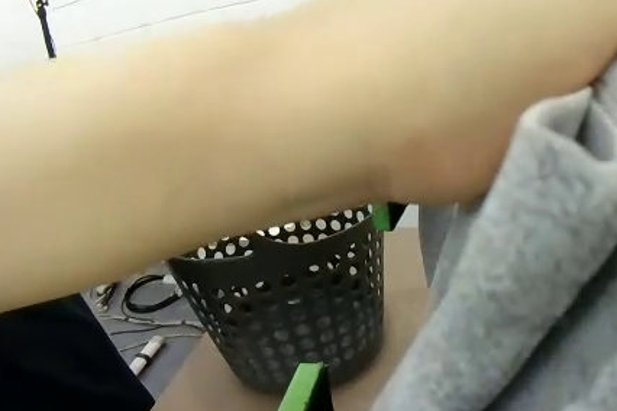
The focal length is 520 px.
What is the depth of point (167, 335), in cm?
210.4
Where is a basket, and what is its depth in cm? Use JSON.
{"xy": [288, 295], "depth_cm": 46.3}
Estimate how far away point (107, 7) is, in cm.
185.8
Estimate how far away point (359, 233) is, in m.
0.48
